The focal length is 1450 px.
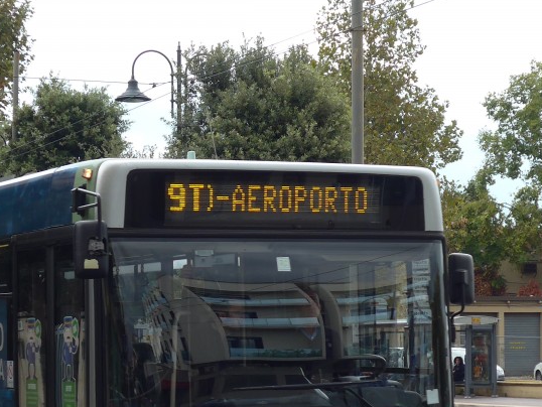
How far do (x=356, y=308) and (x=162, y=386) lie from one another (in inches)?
51.3

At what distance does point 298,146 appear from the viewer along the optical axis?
111 feet

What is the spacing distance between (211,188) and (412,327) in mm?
1505

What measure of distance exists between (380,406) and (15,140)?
3599 centimetres

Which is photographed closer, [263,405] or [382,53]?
[263,405]

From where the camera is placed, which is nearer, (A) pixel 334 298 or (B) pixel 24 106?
(A) pixel 334 298

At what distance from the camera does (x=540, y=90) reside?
247ft

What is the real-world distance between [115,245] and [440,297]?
214cm

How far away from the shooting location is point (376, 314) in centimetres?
884

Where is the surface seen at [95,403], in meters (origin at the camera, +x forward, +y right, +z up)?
(8.31, -1.01, -1.15)

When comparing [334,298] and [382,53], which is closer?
[334,298]

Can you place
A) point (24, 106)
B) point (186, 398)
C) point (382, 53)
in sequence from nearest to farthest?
point (186, 398)
point (24, 106)
point (382, 53)

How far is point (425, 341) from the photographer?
29.5ft

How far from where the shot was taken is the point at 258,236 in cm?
876

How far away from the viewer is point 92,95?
43.7m

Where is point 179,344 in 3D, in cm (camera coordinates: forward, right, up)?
(830, -52, -80)

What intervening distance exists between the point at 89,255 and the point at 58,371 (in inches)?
41.1

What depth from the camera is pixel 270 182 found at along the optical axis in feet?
29.4

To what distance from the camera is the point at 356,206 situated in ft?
30.1

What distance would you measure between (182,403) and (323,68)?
1941 inches

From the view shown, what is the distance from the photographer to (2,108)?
58201 millimetres

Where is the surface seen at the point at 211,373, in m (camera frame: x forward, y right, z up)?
(8.32, -0.34, -0.98)

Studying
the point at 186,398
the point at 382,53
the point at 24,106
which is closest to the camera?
the point at 186,398
